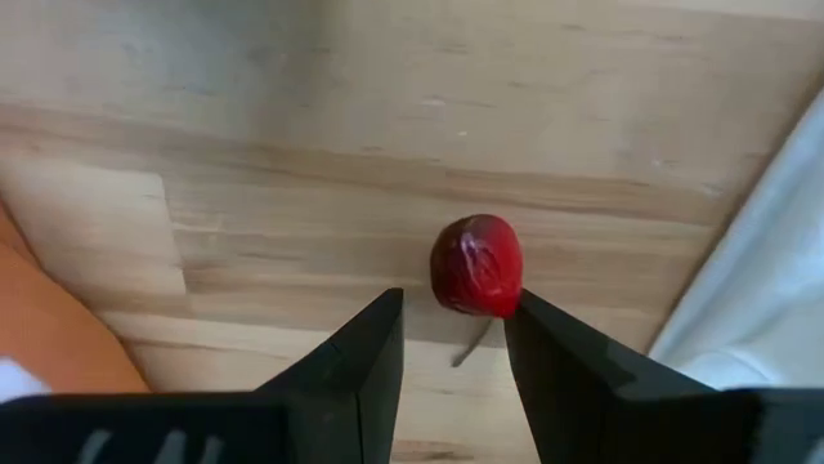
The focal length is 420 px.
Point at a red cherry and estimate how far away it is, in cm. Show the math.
Pixel: (477, 266)
Edges: (474, 315), (478, 215)
Size in pixels = √((478 − 474)² + (315 − 215)²) = 100 px
Physical size ≈ 2.3 cm
Depth = focal length × physical size ÷ size in pixels = 420 × 2.3 ÷ 100 = 9.7 cm
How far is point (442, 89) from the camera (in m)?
0.088
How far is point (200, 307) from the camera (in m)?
0.117
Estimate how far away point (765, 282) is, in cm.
9.6
